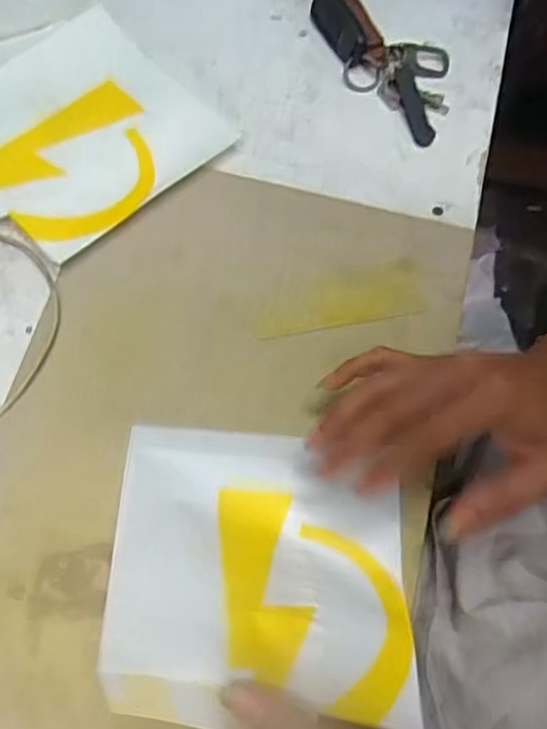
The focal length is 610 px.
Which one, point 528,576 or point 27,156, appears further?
point 27,156

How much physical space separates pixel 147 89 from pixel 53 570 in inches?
14.86

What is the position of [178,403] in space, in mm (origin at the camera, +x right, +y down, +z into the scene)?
(-64, 27, 400)

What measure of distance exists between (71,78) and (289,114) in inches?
6.97

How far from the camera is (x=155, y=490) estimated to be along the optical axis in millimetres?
357

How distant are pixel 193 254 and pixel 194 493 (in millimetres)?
178

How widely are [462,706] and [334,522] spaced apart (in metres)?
0.133

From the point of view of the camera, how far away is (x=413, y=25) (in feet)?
1.846

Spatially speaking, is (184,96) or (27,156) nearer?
(27,156)

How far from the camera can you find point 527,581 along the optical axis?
39.4 cm

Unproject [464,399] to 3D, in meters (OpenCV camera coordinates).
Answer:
(0.099, 0.020, 0.333)

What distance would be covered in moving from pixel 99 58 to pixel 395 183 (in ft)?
0.829

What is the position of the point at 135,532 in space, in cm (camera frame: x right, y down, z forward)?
(-7.8, 9.5, 32.7)

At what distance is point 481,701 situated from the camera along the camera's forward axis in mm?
362

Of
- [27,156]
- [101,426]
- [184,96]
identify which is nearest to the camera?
[101,426]

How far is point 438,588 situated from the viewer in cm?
41.8

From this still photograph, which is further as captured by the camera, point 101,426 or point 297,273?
point 297,273

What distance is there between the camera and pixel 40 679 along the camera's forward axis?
31.6 cm

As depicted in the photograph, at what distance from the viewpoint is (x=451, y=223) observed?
48.7 centimetres

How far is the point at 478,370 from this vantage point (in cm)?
34.5

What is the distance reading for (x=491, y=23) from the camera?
585 mm

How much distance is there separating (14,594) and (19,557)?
0.022 metres

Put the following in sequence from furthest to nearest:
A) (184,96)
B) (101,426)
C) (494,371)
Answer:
(184,96) > (101,426) > (494,371)
